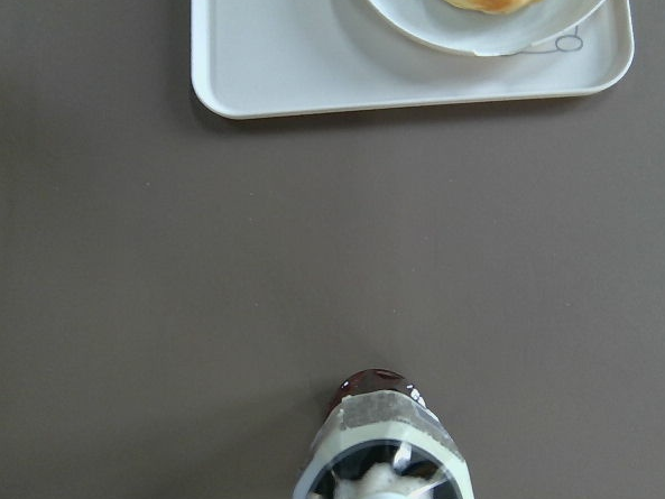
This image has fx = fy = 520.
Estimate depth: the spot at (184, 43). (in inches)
15.1 in
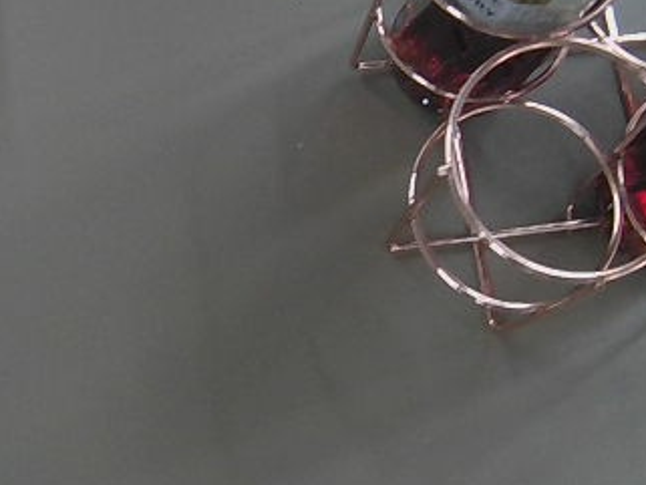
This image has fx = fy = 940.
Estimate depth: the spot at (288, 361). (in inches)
16.2 in
